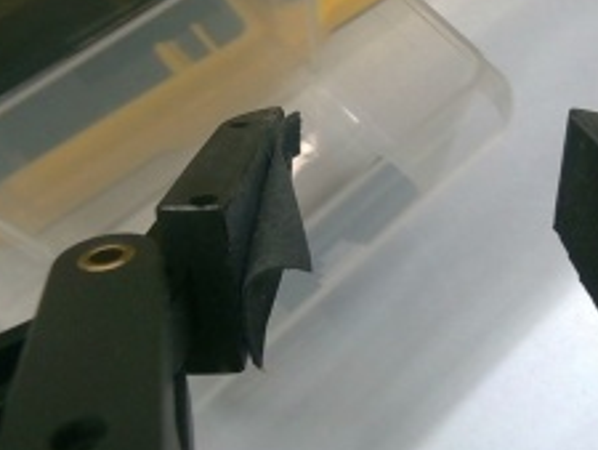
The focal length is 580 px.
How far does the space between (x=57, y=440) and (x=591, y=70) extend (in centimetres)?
25.9

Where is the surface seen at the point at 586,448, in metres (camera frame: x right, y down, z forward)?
(0.101, 0.079, 0.194)

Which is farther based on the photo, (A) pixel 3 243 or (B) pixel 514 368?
(B) pixel 514 368

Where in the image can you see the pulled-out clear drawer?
(229,99)

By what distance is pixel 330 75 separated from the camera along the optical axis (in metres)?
0.241

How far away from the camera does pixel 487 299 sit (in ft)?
0.705

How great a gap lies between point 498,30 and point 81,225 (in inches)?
7.74

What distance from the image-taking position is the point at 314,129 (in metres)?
0.245

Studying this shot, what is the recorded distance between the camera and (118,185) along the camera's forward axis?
0.761 ft

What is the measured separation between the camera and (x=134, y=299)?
7.3 cm

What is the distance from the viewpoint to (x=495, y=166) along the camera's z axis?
0.233 m

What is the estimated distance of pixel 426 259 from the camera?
0.729ft

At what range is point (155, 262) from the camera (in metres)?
0.079

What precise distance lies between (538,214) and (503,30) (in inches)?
3.64

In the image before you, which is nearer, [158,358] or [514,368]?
[158,358]

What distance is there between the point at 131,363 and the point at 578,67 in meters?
0.248

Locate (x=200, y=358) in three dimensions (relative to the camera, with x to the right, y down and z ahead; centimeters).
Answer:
(-1.4, 1.9, 8.8)
